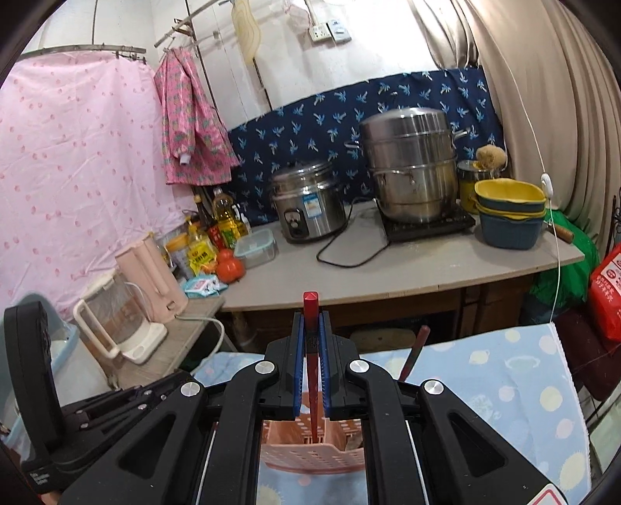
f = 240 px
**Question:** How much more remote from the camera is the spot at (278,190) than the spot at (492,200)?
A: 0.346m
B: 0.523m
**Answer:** A: 0.346m

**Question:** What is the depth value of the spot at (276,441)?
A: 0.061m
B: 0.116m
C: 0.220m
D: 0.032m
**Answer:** C: 0.220m

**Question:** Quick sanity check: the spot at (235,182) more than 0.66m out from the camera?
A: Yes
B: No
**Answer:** A: Yes

